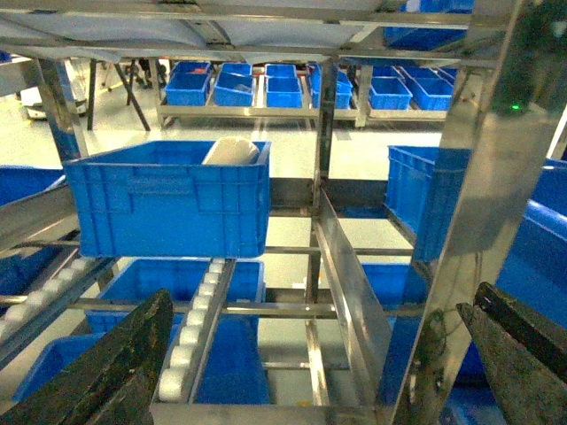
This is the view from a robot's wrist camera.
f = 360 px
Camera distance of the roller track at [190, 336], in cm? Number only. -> 42.4
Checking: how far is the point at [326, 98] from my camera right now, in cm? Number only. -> 87.7
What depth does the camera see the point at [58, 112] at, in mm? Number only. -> 861
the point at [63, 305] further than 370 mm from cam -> yep
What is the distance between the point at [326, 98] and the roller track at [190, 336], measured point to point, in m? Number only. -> 0.663
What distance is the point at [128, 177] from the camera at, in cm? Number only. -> 54.8
